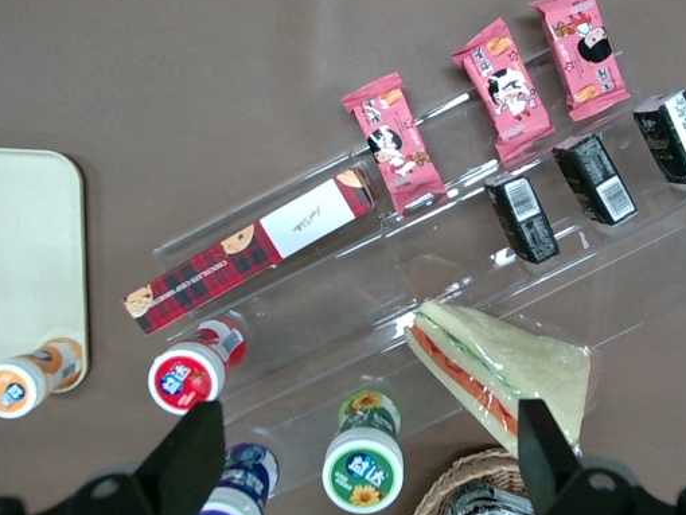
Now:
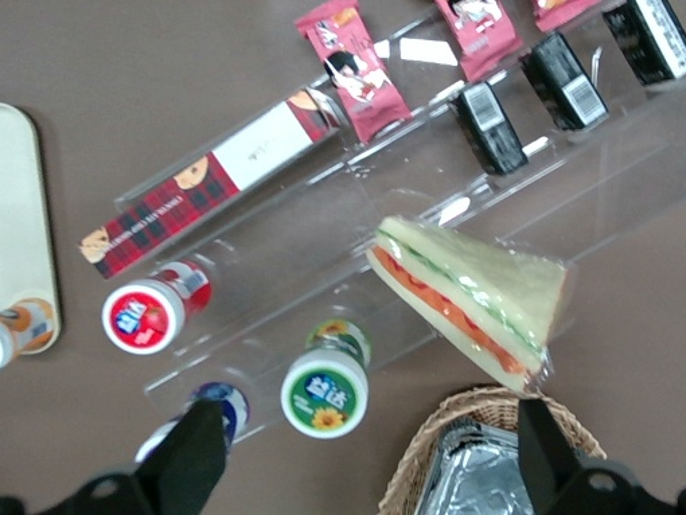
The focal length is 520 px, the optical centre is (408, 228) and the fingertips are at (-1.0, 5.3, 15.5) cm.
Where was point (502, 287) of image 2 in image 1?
[537, 380]
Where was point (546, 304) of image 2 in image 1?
[577, 399]
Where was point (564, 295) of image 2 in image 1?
[590, 384]
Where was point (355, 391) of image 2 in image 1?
[393, 471]
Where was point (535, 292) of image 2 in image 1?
[566, 385]
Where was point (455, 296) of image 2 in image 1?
[491, 384]
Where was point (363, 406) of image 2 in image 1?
[400, 485]
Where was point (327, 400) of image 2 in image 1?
[366, 478]
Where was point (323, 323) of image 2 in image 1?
[357, 393]
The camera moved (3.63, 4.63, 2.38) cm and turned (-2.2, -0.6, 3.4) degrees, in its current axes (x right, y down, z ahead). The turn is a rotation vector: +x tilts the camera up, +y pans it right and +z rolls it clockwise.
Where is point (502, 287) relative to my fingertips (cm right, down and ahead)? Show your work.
Same point in image 1: (537, 380)
Lens distortion: small
With the camera's turn undone = (537, 380) rotated by (2.2, 0.6, -3.4) degrees = (550, 351)
Parallax in y = 351 - 287 = 64 px
Pixels from centre = 351 - 228 = 123 px
Depth = (focal length · move down - pixels from centre · move ahead) / parallax = (520 · 4.63 - 123 · 2.38) / 64 = (2407.6 - 292.74) / 64 = 2114.86 / 64 = 33.0 cm
Right of the camera = (x - centre x) · depth / focal length = (502 - 408) · 33.0 / 520 = 6.0 cm
Down from the camera = (y - centre y) · depth / focal length = (287 - 228) · 33.0 / 520 = 3.7 cm
Offset = (right, down, depth) - fingertips = (6.0, 3.7, 33.0) - (-1.0, 5.3, 15.5) = (7.0, -1.6, 17.5) cm
Is that point where the fingertips would close? no
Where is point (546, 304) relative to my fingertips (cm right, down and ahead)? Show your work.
Same point in image 1: (577, 399)
Lens distortion: small
With the camera's turn undone = (577, 399) rotated by (2.2, 0.6, -3.4) degrees = (590, 367)
Parallax in y = 367 - 304 = 63 px
Pixels from centre = 367 - 228 = 139 px
Depth = (focal length · move down - pixels from centre · move ahead) / parallax = (520 · 4.63 - 139 · 2.38) / 63 = (2407.6 - 330.82) / 63 = 2076.78 / 63 = 33.0 cm
Right of the camera = (x - centre x) · depth / focal length = (546 - 408) · 33.0 / 520 = 8.8 cm
Down from the camera = (y - centre y) · depth / focal length = (304 - 228) · 33.0 / 520 = 4.8 cm
Offset = (right, down, depth) - fingertips = (8.8, 4.8, 33.0) - (-1.0, 5.3, 15.5) = (9.8, -0.5, 17.5) cm
Is that point where the fingertips would close? no
